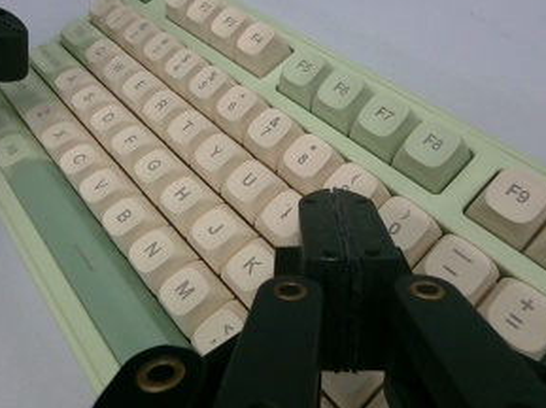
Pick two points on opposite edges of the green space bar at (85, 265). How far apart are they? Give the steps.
True size ≈ 1.7 cm
Endpoints: (68, 279), (111, 246)
Apparent size = √((111 − 68)² + (279 − 246)²) = 54 px
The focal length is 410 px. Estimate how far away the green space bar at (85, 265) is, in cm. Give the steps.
Depth = focal length × true size ÷ apparent size = 410 × 1.7 ÷ 54 = 12.9 cm
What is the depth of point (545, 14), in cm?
20.2
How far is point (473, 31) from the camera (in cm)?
20.4
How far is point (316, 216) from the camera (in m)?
0.089
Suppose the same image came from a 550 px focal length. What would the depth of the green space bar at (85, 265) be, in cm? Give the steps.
Depth = focal length × true size ÷ apparent size = 550 × 1.7 ÷ 54 = 17.3 cm
